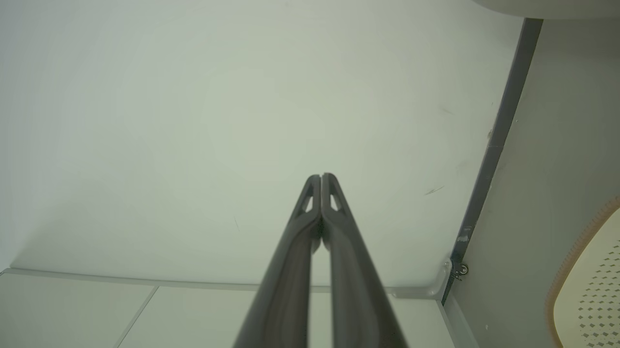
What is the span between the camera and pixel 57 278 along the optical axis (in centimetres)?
110.9

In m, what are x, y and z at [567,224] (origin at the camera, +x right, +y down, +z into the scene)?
(0.597, 0.076, 0.531)

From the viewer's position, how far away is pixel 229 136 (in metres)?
0.741

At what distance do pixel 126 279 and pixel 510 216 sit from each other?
1.585 m

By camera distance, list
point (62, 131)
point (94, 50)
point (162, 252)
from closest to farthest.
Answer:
point (94, 50)
point (62, 131)
point (162, 252)

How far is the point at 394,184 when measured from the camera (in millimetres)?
819

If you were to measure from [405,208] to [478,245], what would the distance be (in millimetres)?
305

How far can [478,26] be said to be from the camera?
579mm

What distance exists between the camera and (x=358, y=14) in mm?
572

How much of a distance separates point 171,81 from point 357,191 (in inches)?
26.04

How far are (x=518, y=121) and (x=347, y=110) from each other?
1.614ft

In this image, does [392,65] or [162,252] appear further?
[162,252]

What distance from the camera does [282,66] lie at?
636mm

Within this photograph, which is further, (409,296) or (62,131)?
(409,296)

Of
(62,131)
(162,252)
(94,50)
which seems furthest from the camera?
(162,252)

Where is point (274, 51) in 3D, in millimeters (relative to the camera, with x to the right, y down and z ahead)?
(-94, -365, 616)

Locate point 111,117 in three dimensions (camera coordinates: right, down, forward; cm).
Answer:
(-61.6, -23.0, 71.6)

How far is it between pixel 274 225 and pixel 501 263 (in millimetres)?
780

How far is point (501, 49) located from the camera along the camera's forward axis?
60.4cm

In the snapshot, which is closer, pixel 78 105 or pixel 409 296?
pixel 78 105

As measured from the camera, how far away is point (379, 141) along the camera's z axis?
741mm

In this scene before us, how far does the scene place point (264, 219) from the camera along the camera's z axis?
90.9cm

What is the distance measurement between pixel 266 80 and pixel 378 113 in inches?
13.11
